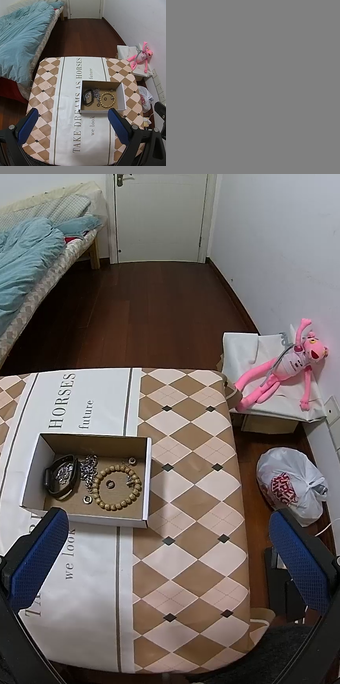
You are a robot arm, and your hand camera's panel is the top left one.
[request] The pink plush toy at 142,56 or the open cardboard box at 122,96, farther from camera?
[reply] pink plush toy
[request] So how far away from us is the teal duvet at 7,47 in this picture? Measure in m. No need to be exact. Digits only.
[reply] 0.33
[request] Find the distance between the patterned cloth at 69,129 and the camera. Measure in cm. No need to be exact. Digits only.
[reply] 31
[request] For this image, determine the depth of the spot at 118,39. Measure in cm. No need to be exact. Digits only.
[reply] 142
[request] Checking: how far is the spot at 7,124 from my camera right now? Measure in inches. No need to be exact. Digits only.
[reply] 24
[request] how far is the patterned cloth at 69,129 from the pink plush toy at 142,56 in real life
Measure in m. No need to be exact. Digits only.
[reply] 0.95
